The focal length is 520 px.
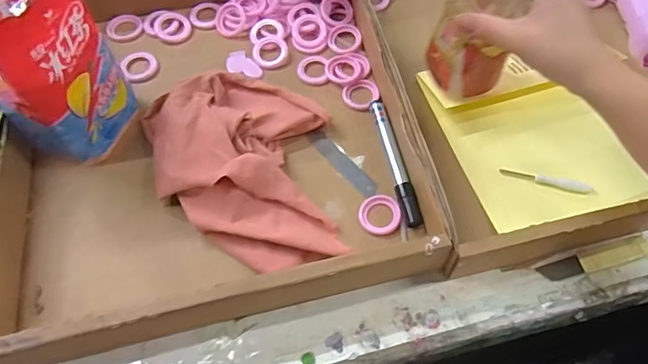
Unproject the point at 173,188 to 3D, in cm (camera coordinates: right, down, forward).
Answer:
(-12.3, 0.5, 44.7)

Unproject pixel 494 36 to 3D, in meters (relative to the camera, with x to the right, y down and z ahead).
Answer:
(0.133, -0.113, 0.387)

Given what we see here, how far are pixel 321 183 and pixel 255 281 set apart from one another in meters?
0.127

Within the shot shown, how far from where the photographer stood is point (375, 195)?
465 mm

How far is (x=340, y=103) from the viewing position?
0.523 m

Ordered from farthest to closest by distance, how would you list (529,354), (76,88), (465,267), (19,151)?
(529,354) → (19,151) → (76,88) → (465,267)

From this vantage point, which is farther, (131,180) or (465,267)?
(131,180)

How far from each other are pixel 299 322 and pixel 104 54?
10.93 inches

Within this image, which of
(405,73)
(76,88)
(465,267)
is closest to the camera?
(465,267)

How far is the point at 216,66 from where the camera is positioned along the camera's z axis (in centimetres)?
55.5

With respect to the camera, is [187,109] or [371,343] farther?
[187,109]

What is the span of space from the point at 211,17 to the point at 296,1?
0.314ft

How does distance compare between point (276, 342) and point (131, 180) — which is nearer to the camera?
point (276, 342)

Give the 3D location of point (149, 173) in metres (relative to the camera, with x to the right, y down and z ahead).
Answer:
(-0.160, -0.008, 0.501)

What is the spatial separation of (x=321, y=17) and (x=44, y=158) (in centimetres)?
30.3

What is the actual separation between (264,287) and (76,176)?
22.8 cm

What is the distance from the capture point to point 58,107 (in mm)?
433

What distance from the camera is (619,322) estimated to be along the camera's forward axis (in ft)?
3.418

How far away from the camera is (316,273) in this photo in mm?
387

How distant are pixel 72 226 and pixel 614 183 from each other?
48.2 cm

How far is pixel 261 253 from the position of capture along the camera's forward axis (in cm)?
43.6

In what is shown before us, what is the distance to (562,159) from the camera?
1.554ft

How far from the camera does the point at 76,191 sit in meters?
0.491
